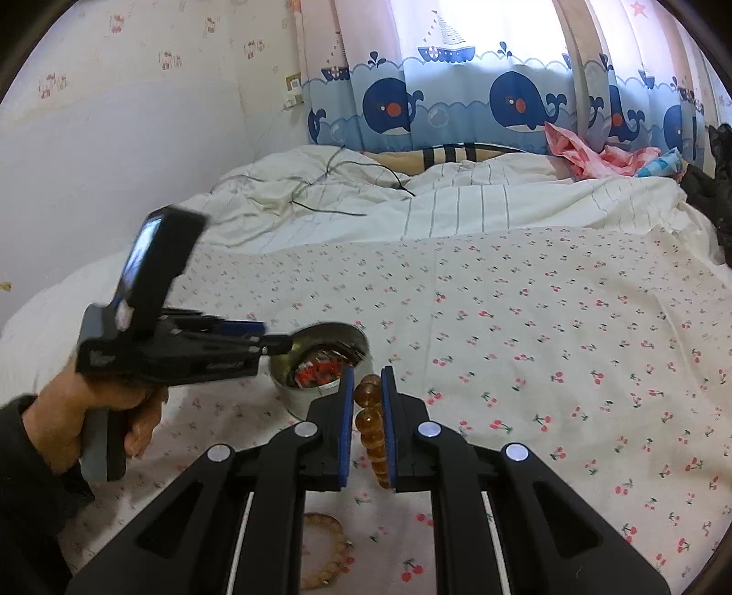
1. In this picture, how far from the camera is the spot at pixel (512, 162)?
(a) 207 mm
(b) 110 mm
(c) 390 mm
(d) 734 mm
d
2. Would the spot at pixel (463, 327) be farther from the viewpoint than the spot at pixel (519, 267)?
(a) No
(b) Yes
a
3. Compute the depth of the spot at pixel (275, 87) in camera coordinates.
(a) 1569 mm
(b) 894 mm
b
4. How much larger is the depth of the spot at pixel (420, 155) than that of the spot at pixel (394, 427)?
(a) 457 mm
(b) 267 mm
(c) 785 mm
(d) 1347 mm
c
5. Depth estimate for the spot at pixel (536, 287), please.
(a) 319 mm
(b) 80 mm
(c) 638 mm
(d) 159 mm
a
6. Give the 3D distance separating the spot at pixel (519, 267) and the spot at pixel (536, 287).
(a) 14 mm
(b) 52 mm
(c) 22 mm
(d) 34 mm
b
